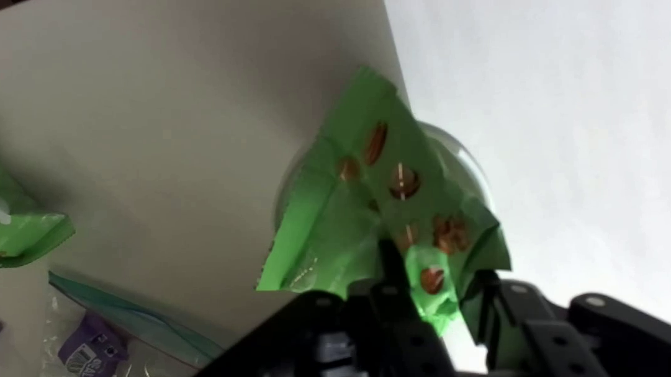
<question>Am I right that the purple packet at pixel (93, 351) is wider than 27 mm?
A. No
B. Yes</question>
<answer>B. Yes</answer>
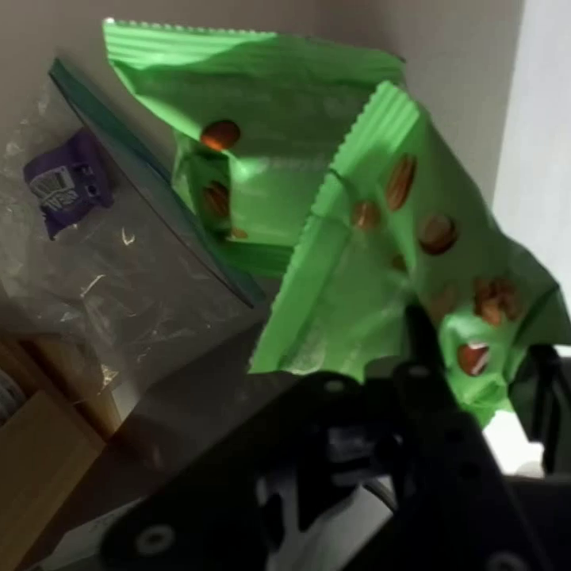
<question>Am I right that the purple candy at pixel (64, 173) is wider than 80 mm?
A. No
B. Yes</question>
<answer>A. No</answer>
